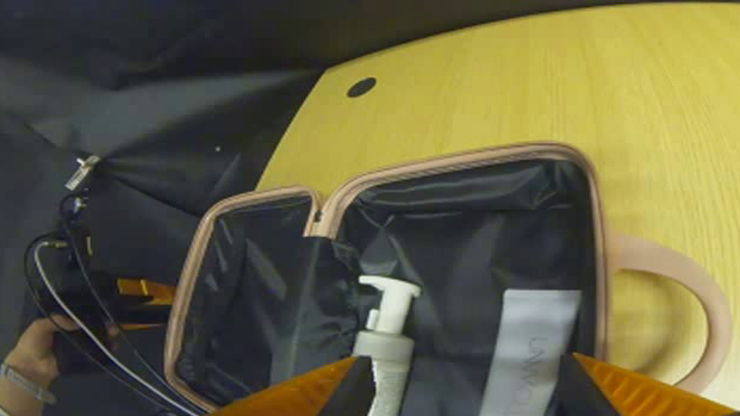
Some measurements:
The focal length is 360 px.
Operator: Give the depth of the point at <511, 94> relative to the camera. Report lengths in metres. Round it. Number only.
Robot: 0.36
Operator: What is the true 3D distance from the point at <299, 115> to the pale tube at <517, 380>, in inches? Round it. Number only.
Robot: 23
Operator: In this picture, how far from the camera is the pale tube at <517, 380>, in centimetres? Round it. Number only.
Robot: 20
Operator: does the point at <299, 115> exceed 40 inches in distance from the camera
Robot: No.
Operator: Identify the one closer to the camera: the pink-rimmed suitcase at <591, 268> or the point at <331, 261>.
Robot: pink-rimmed suitcase at <591, 268>
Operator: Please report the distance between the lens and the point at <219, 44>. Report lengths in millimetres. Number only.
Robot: 481
